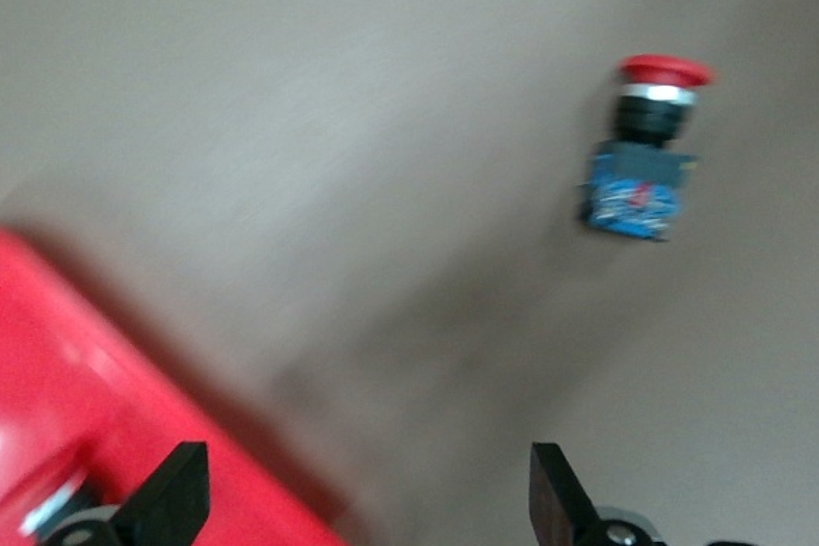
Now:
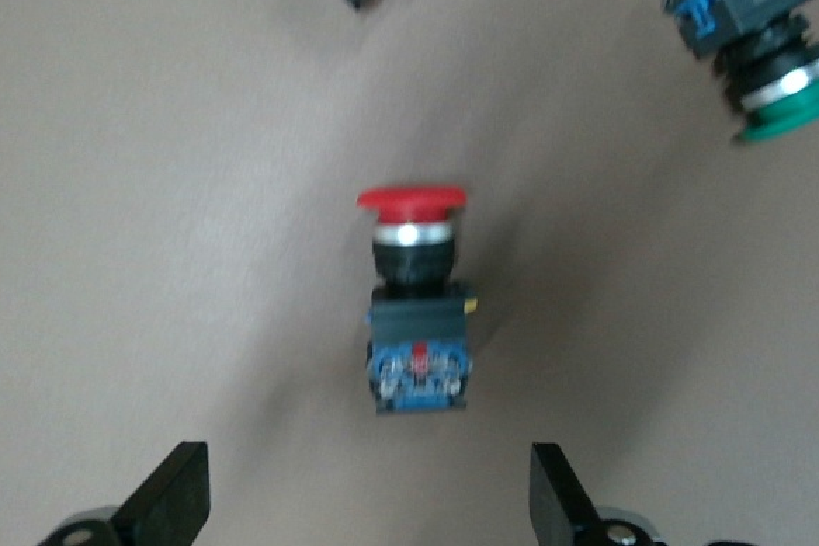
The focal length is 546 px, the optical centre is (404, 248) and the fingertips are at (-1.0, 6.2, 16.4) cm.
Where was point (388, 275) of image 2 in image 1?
[632, 122]
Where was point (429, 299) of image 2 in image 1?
[662, 149]
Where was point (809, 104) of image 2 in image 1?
out of view
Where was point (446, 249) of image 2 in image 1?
[687, 113]
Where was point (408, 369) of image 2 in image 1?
[627, 201]
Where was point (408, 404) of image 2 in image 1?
[615, 228]
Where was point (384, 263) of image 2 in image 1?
[631, 112]
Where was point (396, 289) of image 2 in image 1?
[638, 134]
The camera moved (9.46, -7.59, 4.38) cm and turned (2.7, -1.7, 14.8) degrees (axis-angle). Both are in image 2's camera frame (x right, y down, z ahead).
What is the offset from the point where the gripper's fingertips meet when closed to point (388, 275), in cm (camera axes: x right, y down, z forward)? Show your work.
In image 1: (632, 122)
Lens distortion: small
Corrected for the turn = (632, 122) rotated by (-2.7, 1.7, -14.8) degrees = (611, 91)
Shift in x = 611 - 388 = 223 px
Pixels from centre = 611 - 404 = 207 px
Depth = (focal length * move right - pixels from centre * move ahead) / shift = (546 * 9.46 - 207 * 4.38) / 223 = (5165.16 - 906.66) / 223 = 4258.5 / 223 = 19.1 cm
Right of the camera = (x - centre x) * depth / focal length = (388 - 404) * 19.1 / 546 = -0.6 cm
Down from the camera = (y - centre y) * depth / focal length = (275 - 248) * 19.1 / 546 = 0.9 cm
From the fingertips = (right, down, depth) - fingertips = (-0.6, 0.9, 19.1) - (-1.0, 6.2, 16.4) = (0.4, -5.3, 2.7) cm
Between the fingers? no
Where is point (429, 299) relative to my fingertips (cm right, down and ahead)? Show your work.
In image 1: (662, 149)
Lens distortion: small
Corrected for the turn = (662, 149) rotated by (-2.7, 1.7, -14.8) degrees = (648, 109)
Shift in x = 648 - 429 = 219 px
Pixels from centre = 648 - 404 = 244 px
Depth = (focal length * move right - pixels from centre * move ahead) / shift = (546 * 9.46 - 244 * 4.38) / 219 = (5165.16 - 1068.72) / 219 = 4096.44 / 219 = 18.7 cm
Right of the camera = (x - centre x) * depth / focal length = (429 - 404) * 18.7 / 546 = 0.9 cm
Down from the camera = (y - centre y) * depth / focal length = (299 - 248) * 18.7 / 546 = 1.7 cm
From the fingertips = (right, down, depth) - fingertips = (0.9, 1.7, 18.7) - (-1.0, 6.2, 16.4) = (1.9, -4.5, 2.3) cm
Between the fingers? no
